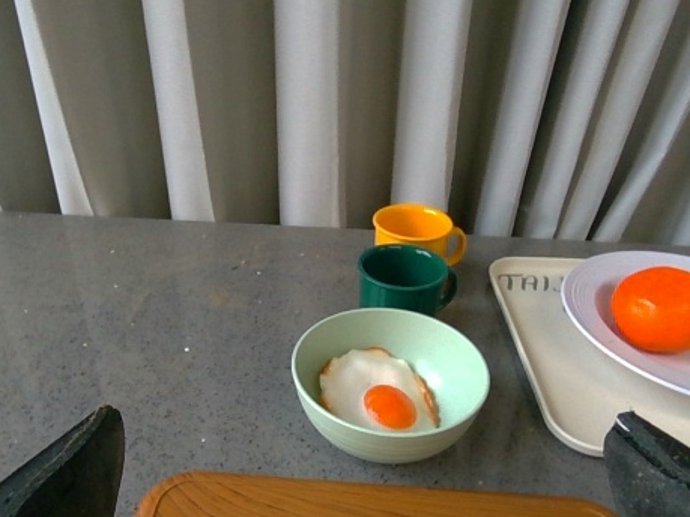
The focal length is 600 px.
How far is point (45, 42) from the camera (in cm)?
57.3
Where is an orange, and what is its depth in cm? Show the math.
Location: (662, 307)
Endpoints: (662, 266), (662, 352)
Size in the image = 352 - 266 = 86 px
Real size ≈ 7.1 cm
Distance from the camera = focal length * real size / size in the image = 600 * 7.1 / 86 = 49.5 cm
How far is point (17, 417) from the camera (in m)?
0.428
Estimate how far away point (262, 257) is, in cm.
63.8
